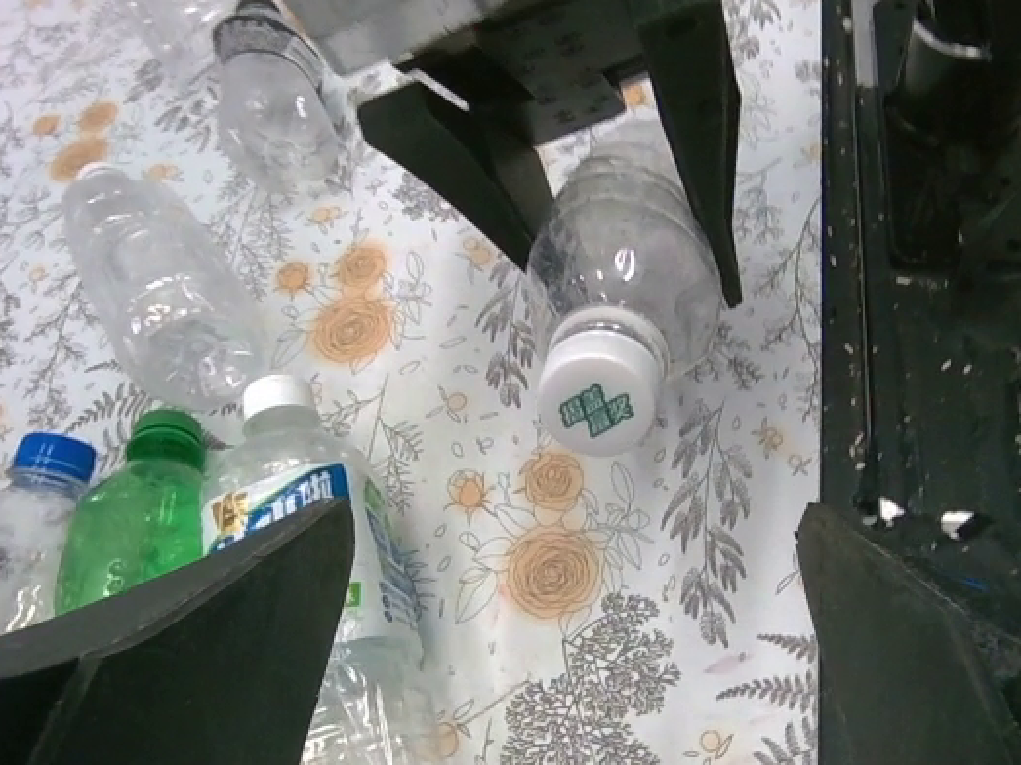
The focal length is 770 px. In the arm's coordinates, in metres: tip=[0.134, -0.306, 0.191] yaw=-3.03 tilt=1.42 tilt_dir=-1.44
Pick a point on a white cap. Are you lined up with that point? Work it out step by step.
White cap: pixel (602, 381)
Spot straight below the gripper: (637, 698)
Offset right in the image ≈ 0.004 m
Offset up in the image ≈ 0.040 m
Image right, in the arm's axes = (cos(yaw), sin(yaw)) = (cos(-3.03), sin(-3.03)) = (-0.994, -0.111)
Image up, in the arm's axes = (-sin(yaw), cos(yaw)) = (0.111, -0.994)
Move = offset right * image right + offset up * image up = 0.004 * (-0.994, -0.111) + 0.040 * (0.111, -0.994) = (0.000, -0.040) m
New position = tip + move = (0.134, -0.306) + (0.000, -0.040) = (0.134, -0.346) m
Distance to move = sqrt(0.000^2 + (-0.040)^2) = 0.040 m
Lined up (within 0.02 m)? 0.040 >= 0.02, so no
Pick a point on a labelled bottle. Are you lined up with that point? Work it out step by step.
Labelled bottle: pixel (623, 274)
Spot straight below the gripper: (637, 698)
Offset right in the image ≈ 0.009 m
Offset up in the image ≈ 0.080 m
Image right, in the arm's axes = (cos(yaw), sin(yaw)) = (cos(-3.03), sin(-3.03)) = (-0.994, -0.111)
Image up, in the arm's axes = (-sin(yaw), cos(yaw)) = (0.111, -0.994)
Move = offset right * image right + offset up * image up = 0.009 * (-0.994, -0.111) + 0.080 * (0.111, -0.994) = (0.000, -0.081) m
New position = tip + move = (0.134, -0.306) + (0.000, -0.081) = (0.134, -0.387) m
Distance to move = sqrt(0.000^2 + (-0.081)^2) = 0.081 m
Lined up (within 0.02 m)? 0.081 >= 0.02, so no
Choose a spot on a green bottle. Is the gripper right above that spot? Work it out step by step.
Green bottle: pixel (137, 523)
Spot straight below the gripper: (637, 698)
Offset right in the image ≈ -0.194 m
Offset up in the image ≈ 0.060 m
Image right, in the arm's axes = (cos(yaw), sin(yaw)) = (cos(-3.03), sin(-3.03)) = (-0.994, -0.111)
Image up, in the arm's axes = (-sin(yaw), cos(yaw)) = (0.111, -0.994)
Move = offset right * image right + offset up * image up = -0.194 * (-0.994, -0.111) + 0.060 * (0.111, -0.994) = (0.199, -0.038) m
New position = tip + move = (0.134, -0.306) + (0.199, -0.038) = (0.333, -0.344) m
Distance to move = sqrt(0.199^2 + (-0.038)^2) = 0.203 m
Lined up (within 0.02 m)? 0.203 >= 0.02, so no
